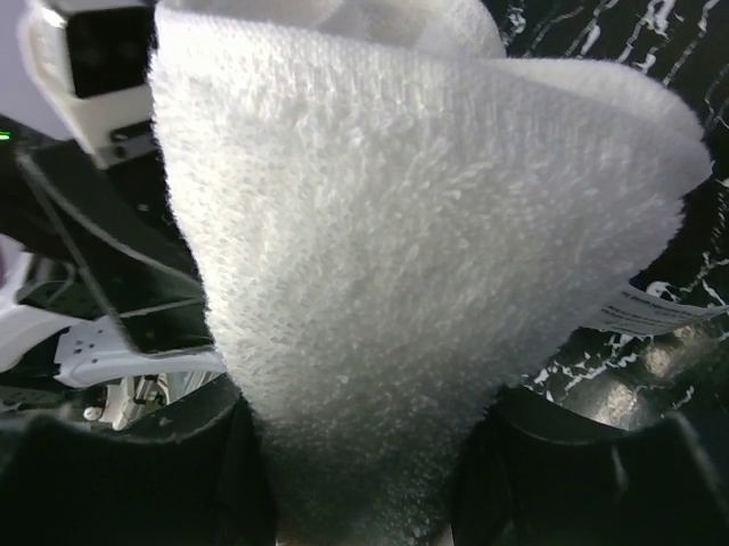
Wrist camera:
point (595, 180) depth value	64mm.
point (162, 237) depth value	185mm.
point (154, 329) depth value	202mm.
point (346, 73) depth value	61mm.
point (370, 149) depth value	64mm.
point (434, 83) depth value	61mm.
